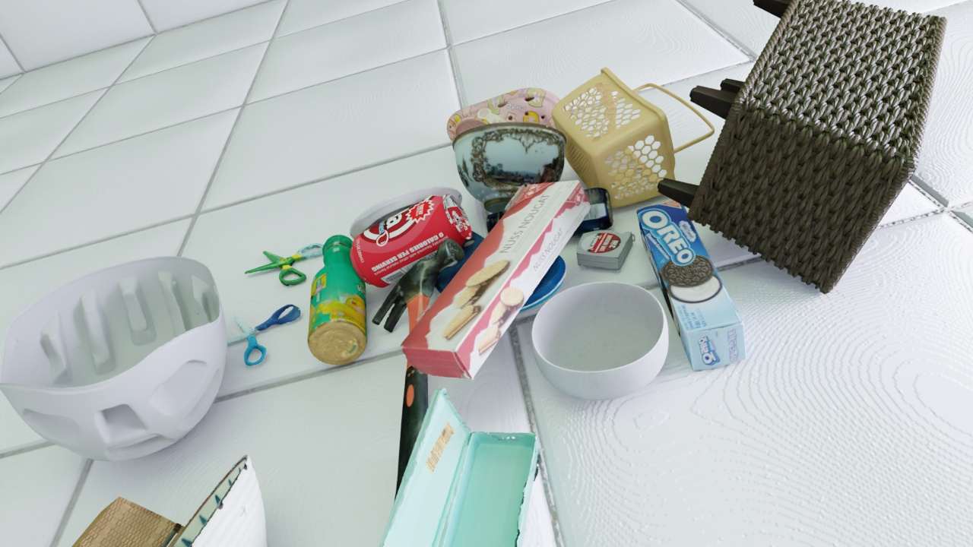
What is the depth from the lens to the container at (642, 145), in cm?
94.9
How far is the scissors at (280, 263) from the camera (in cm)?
102.0
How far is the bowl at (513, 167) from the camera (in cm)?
95.3
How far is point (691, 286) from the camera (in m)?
0.720
